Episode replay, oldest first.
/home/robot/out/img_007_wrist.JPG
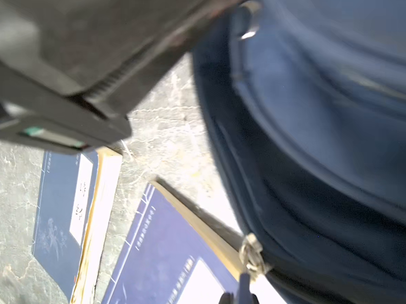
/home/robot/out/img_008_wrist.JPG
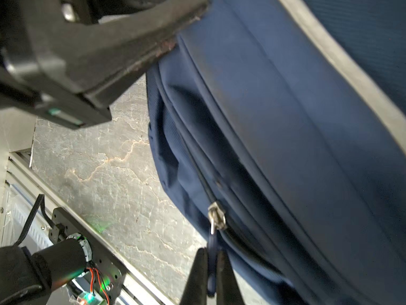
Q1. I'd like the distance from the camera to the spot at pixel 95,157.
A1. about 319 millimeters

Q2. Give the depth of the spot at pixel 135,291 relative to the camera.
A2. about 290 millimeters

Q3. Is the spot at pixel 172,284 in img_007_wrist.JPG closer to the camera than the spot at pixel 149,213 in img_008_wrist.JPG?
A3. yes

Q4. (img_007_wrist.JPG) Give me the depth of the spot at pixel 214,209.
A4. about 199 millimeters

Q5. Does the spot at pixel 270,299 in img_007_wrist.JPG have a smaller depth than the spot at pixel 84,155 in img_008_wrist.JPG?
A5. yes

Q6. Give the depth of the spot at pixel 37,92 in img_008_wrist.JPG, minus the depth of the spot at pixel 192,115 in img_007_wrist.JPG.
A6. -140 millimeters

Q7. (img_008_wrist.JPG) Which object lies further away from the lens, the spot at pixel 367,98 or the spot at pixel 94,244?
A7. the spot at pixel 94,244

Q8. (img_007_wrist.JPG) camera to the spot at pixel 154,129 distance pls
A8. about 238 millimeters

